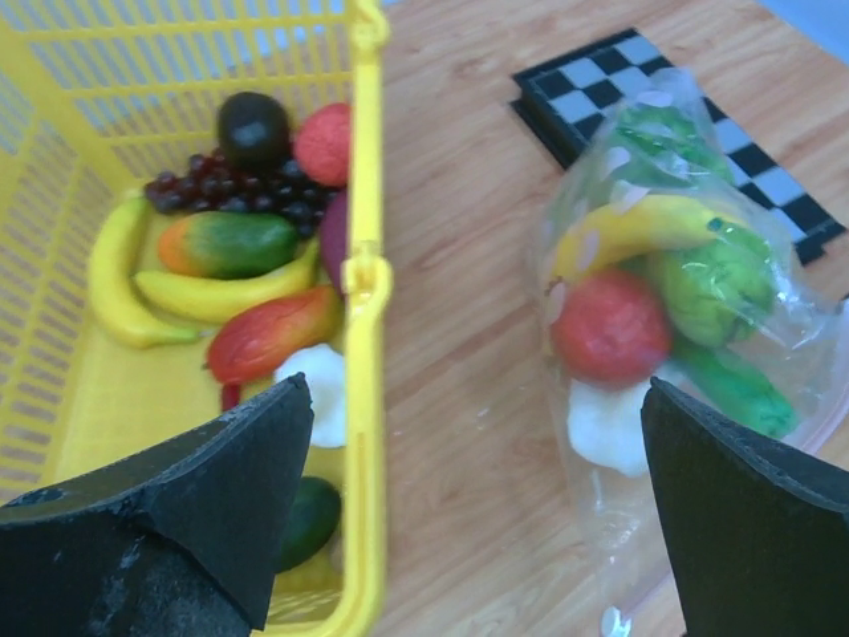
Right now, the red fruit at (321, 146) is 38 cm from the gripper tips.
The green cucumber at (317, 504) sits 28 cm from the gripper's fingertips.
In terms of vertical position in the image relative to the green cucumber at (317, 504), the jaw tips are further up.
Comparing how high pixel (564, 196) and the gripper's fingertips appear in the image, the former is higher.
